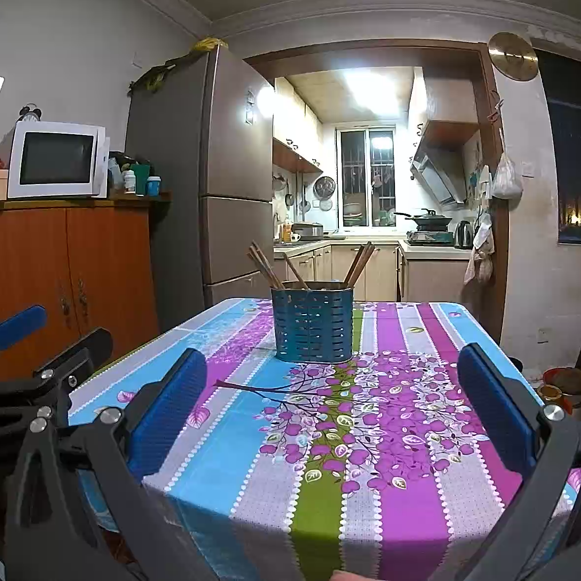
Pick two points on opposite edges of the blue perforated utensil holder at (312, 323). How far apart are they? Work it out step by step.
Actual size ≈ 14.1 cm
Edges: (274, 321), (351, 322)
Apparent size = √((351 − 274)² + (322 − 321)²) = 77 px
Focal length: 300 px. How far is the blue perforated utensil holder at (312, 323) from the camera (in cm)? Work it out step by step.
Depth = focal length × actual size / apparent size = 300 × 14.1 / 77 = 54.9 cm
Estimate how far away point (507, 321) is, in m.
1.535
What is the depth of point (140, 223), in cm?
101.2
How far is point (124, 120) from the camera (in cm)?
116.5
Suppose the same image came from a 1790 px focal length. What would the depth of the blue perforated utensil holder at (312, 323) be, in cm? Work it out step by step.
Depth = focal length × actual size / apparent size = 1790 × 14.1 / 77 = 327.8 cm
